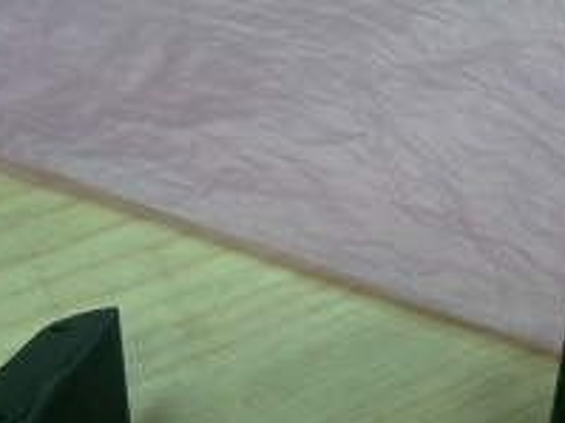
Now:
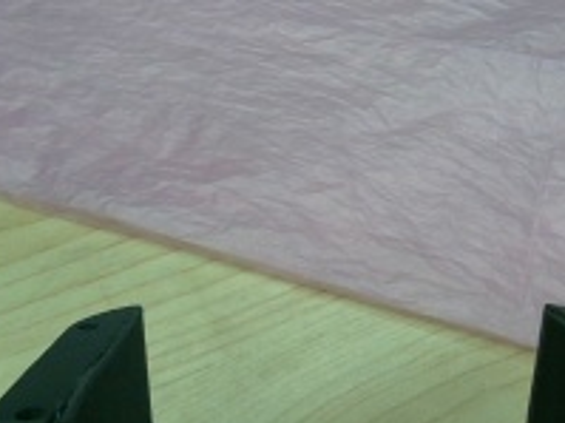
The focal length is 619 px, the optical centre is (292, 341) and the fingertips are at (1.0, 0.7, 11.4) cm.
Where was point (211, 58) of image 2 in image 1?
out of view
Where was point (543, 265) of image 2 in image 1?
out of view
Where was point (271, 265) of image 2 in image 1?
[265, 244]
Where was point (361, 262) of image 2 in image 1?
[388, 244]
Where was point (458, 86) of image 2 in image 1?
[521, 4]
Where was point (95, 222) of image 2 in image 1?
[34, 178]
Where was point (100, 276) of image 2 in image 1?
[37, 253]
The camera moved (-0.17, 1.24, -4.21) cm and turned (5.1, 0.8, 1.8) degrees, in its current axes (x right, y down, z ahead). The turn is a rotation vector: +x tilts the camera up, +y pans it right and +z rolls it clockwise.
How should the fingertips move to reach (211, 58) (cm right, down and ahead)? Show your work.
Same point in image 1: out of view, so can't triangulate
Depth ≈ 21.6 cm
Right of the camera = (x - centre x) · depth / focal length = (211 - 292) · 21.6 / 619 = -2.8 cm
Down from the camera = (y - centre y) · depth / focal length = (58 - 341) · 21.6 / 619 = -9.9 cm
Offset = (right, down, depth) - fingertips = (-2.8, -9.9, 21.6) - (1.0, 0.7, 11.4) = (-3.8, -10.6, 10.2) cm
Between the fingers? no
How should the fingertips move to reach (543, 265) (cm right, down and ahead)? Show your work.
Same point in image 1: out of view, so can't triangulate
Depth ≈ 16.5 cm
Right of the camera = (x - centre x) · depth / focal length = (543 - 292) · 16.5 / 619 = 6.7 cm
Down from the camera = (y - centre y) · depth / focal length = (265 - 341) · 16.5 / 619 = -2.0 cm
Offset = (right, down, depth) - fingertips = (6.7, -2.0, 16.5) - (1.0, 0.7, 11.4) = (5.7, -2.7, 5.1) cm
Between the fingers? no
